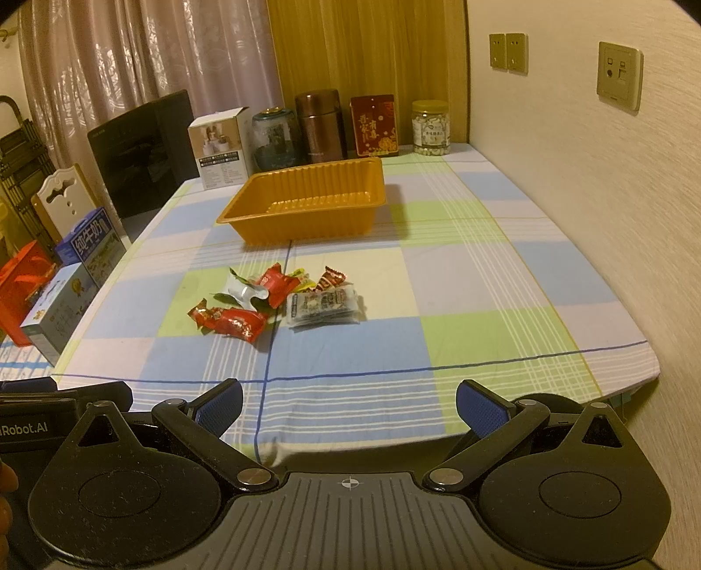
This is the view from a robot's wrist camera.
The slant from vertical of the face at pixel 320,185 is 13°.
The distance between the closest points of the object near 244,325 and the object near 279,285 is 0.021 m.
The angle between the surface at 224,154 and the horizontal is 90°.
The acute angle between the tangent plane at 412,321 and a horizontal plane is 0°.
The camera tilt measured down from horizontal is 40°.
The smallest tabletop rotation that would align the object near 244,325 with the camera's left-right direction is 22°.
